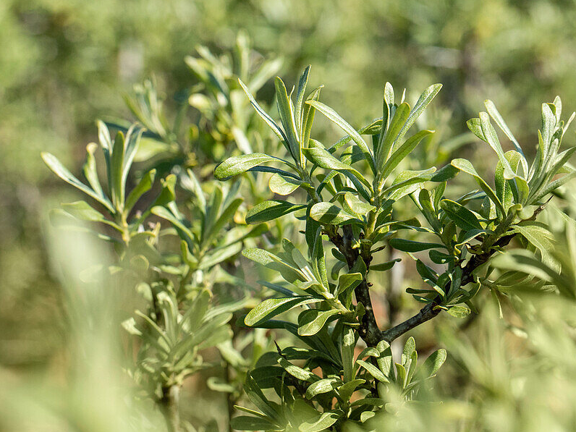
**What depth does the camera see the thin branch fork at (x=436, y=310) at? Answer in a sentence.**
The thin branch fork at (x=436, y=310) is at a depth of 14.2 inches.

**Any idea how wide the thin branch fork at (x=436, y=310) is? Answer in a sentence.**
Width-wise, the thin branch fork at (x=436, y=310) comes in at 0.3 inches.

